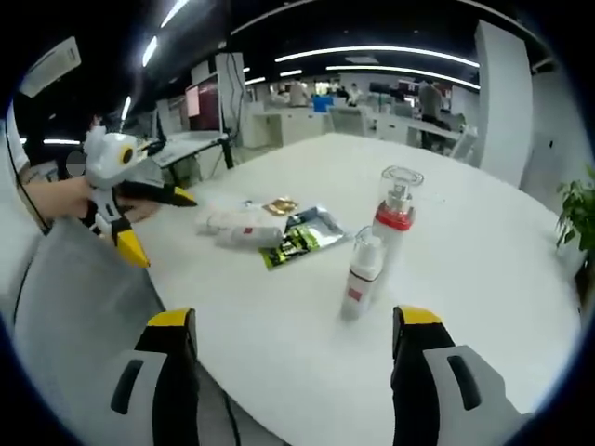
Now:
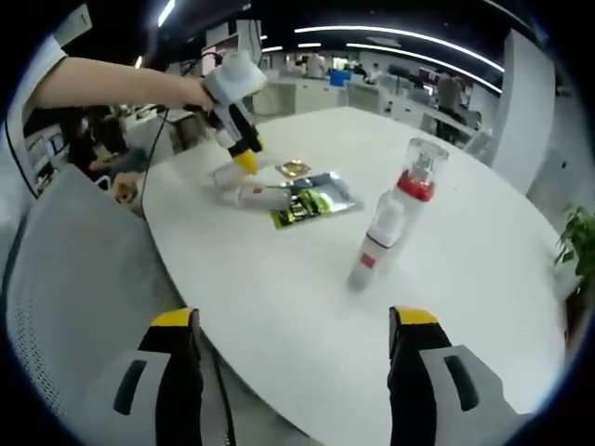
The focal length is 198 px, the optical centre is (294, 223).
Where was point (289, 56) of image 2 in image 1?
[273, 86]
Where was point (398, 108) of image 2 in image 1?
[382, 125]
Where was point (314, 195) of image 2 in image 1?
[303, 232]
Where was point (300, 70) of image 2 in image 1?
[283, 99]
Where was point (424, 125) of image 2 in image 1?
[409, 139]
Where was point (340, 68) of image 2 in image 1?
[323, 93]
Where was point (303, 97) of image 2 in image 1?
[289, 127]
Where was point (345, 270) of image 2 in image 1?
[336, 303]
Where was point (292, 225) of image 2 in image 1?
[283, 264]
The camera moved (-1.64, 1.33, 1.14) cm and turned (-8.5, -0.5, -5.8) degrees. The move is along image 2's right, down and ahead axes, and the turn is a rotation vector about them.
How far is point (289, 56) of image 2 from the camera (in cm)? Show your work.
Same point in image 1: (273, 86)
Lens distortion: too large to triangulate
Depth ≈ 374.6 cm
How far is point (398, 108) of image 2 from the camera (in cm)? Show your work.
Same point in image 1: (382, 125)
Lens distortion: too large to triangulate
Depth ≈ 178.5 cm
